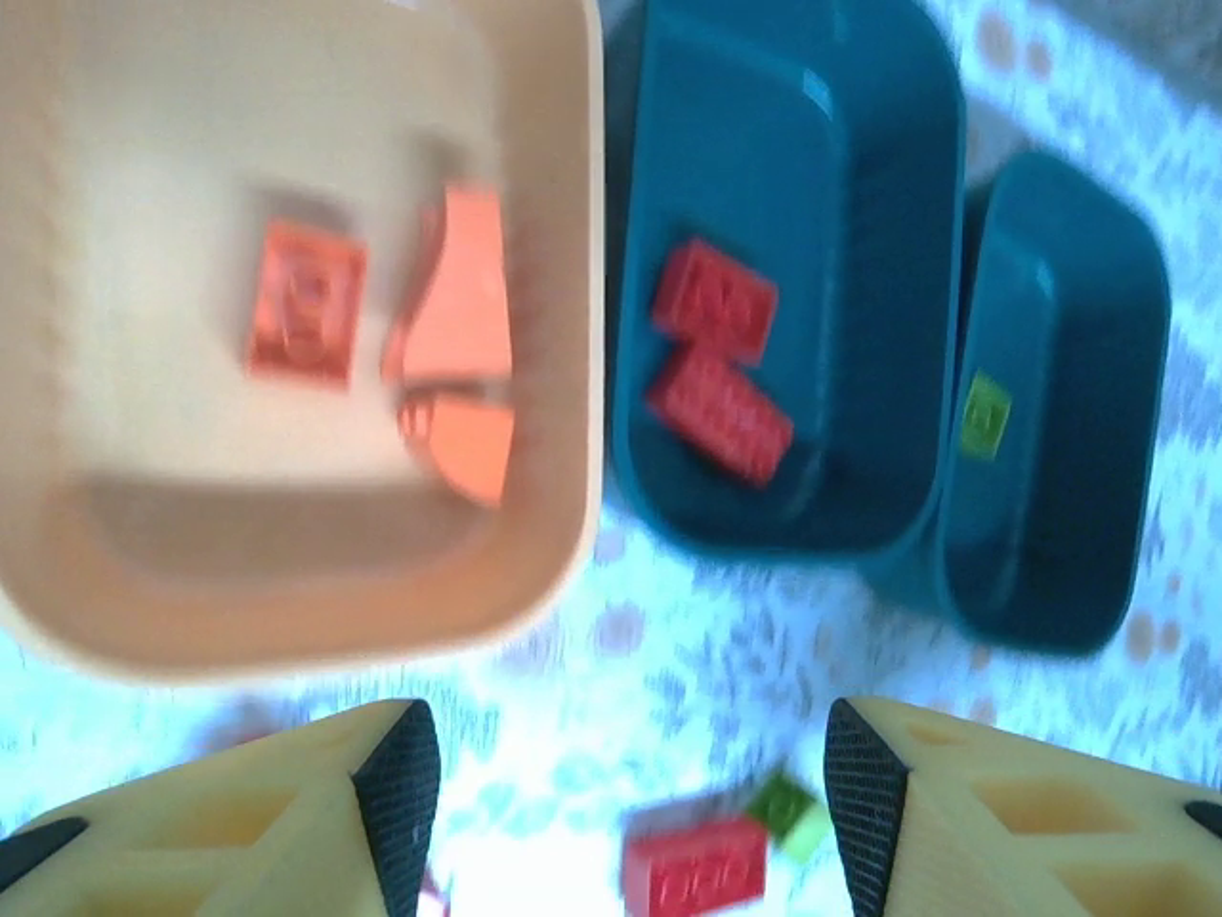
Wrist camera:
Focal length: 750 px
**Which image half, right or left, should the arm drop a lid in so it is on the other side from the orange lego at <312, 277>?**
right

**The orange lego at <312, 277> would end up on which side, left or right, if the picture were turned through 360°?**
left

